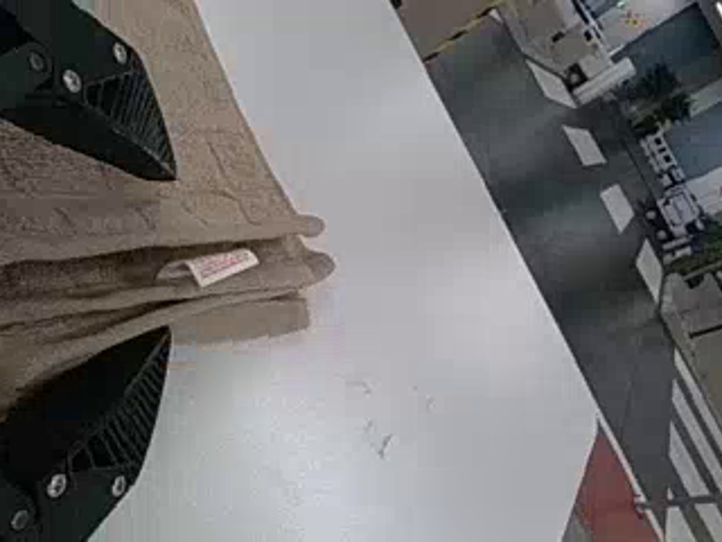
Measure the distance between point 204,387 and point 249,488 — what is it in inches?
1.78

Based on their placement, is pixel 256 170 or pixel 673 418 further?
pixel 673 418

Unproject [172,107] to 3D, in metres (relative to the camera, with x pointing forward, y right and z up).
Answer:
(0.255, -0.099, 0.086)

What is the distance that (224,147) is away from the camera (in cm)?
26.5

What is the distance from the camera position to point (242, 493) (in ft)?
0.64

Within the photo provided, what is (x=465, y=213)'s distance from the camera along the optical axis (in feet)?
1.51

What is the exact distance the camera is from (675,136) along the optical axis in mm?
11731

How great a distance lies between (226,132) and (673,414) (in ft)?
16.38

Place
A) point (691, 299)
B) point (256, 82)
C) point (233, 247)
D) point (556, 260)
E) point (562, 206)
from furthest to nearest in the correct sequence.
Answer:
1. point (691, 299)
2. point (562, 206)
3. point (556, 260)
4. point (256, 82)
5. point (233, 247)

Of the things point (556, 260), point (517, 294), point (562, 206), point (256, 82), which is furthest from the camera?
point (562, 206)

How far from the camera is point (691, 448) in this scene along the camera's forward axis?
4.14 meters

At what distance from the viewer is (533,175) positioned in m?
4.14

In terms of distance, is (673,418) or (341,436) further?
(673,418)

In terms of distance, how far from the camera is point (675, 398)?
176.77 inches

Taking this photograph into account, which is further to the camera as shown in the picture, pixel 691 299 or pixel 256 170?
pixel 691 299

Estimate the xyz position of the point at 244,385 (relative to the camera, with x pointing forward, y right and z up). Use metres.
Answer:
(0.217, -0.052, -0.051)

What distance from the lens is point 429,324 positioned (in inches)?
13.44

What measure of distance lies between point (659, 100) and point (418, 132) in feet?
44.35

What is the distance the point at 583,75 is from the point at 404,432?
29.920 feet

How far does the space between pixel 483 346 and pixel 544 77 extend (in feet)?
23.52

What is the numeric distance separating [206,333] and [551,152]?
5368mm

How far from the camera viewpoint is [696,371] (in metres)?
5.66

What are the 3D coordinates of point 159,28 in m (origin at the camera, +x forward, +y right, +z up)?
(0.266, -0.111, 0.133)
